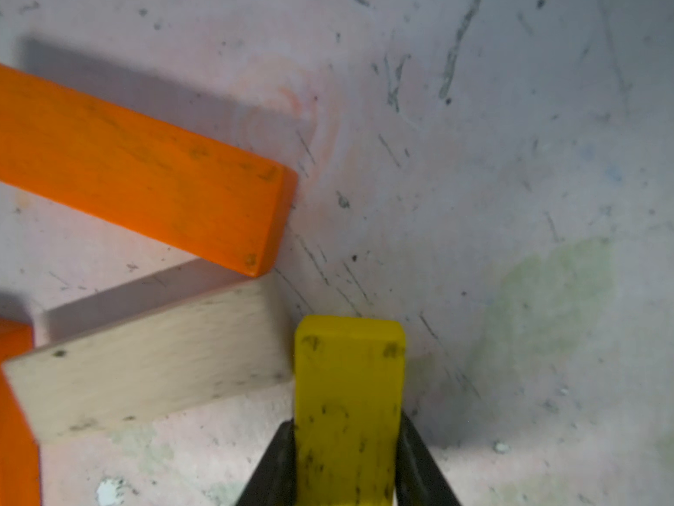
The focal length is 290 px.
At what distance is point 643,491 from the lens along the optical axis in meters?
0.09

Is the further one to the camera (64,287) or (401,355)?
(64,287)

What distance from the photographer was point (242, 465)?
103 mm

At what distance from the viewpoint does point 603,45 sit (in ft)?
0.24

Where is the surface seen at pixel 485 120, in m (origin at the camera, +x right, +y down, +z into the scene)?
(0.039, -0.032, 0.078)

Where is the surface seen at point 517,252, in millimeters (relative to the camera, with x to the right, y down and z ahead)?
(50, 0, 81)

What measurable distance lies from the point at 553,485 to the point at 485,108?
4.23 inches

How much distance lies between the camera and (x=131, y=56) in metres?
0.09

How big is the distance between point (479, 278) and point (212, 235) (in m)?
0.07

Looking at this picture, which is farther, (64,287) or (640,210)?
(64,287)

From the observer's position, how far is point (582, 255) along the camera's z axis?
0.08 meters

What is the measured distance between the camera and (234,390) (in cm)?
8.2

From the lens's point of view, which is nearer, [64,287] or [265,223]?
[265,223]

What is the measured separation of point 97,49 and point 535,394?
0.530ft

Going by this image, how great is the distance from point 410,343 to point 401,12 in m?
0.09

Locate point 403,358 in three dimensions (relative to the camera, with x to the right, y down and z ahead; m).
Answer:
(0.018, 0.026, 0.077)

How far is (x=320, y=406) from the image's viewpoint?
0.08 m

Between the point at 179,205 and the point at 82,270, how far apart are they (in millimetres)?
50

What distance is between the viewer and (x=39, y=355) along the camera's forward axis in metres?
0.08

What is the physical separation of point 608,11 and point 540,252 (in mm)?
55

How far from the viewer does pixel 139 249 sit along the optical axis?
0.306ft
